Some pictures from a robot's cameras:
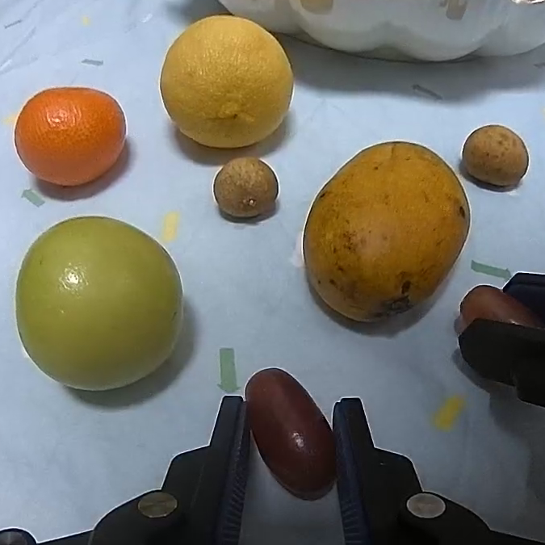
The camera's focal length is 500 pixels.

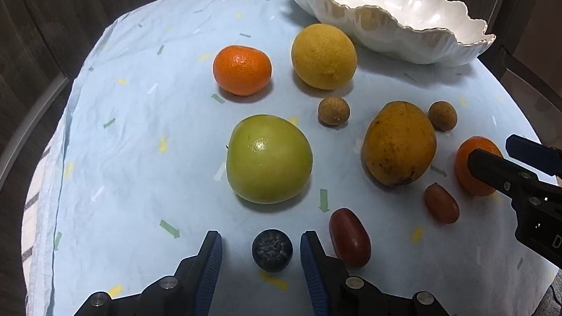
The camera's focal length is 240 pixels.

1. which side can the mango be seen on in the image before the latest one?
right
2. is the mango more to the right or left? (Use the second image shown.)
right
